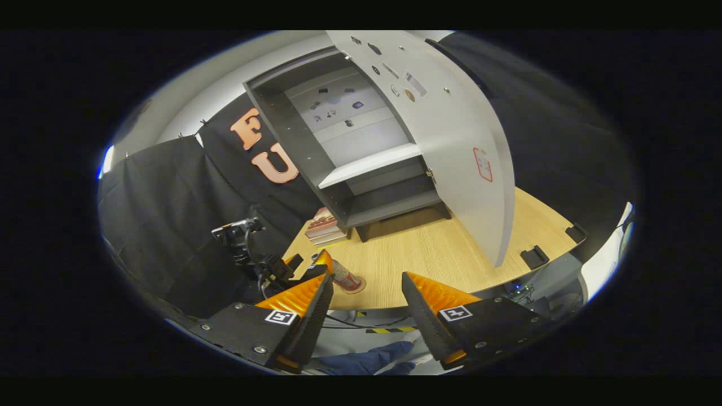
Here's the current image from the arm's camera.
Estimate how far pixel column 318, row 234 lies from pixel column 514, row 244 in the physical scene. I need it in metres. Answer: Approximately 0.815 m.
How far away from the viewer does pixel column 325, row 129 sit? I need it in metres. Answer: I'd say 0.892 m.
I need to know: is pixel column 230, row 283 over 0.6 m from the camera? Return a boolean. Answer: true
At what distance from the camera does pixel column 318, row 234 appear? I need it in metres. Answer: Roughly 0.848 m from the viewpoint.
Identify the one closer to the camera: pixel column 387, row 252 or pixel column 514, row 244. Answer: That would be pixel column 514, row 244.
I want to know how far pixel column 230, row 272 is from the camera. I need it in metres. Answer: The camera is 0.940 m from pixel column 230, row 272.
